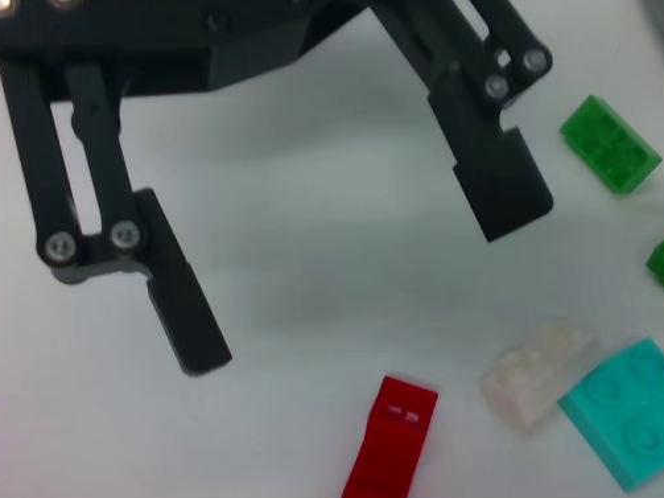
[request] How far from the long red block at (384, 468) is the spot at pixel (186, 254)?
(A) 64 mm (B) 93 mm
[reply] B
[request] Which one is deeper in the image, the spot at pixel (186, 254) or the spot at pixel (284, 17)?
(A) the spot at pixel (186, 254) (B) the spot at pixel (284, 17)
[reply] A
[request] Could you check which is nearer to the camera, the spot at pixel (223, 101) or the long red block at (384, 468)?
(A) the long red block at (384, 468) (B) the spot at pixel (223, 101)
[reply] A
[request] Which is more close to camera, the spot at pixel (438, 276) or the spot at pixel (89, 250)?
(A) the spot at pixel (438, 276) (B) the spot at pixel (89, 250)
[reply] B
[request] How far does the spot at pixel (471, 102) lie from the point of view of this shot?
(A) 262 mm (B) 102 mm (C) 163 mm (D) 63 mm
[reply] C
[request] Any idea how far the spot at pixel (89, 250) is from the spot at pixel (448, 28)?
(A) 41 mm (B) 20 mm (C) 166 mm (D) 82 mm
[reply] D
